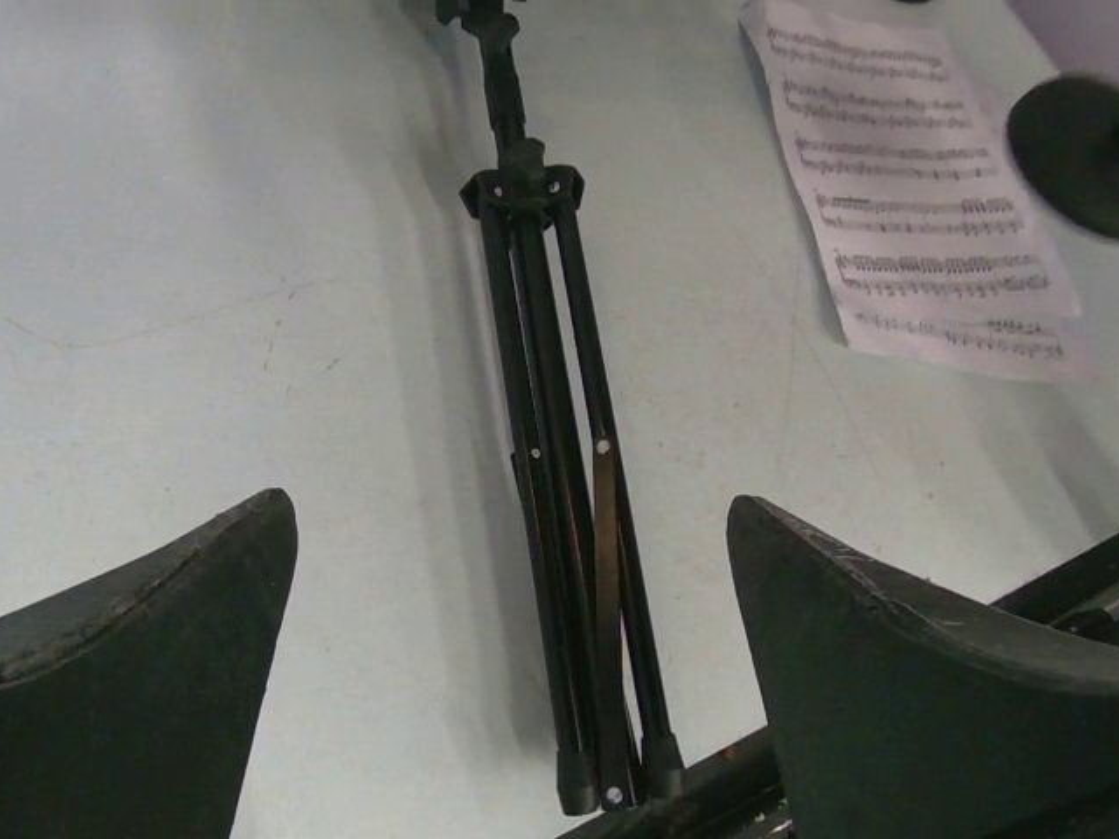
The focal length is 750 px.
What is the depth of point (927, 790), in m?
0.078
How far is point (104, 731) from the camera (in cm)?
8.1
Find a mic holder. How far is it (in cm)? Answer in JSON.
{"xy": [520, 196], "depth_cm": 40.9}
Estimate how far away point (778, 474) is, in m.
0.449
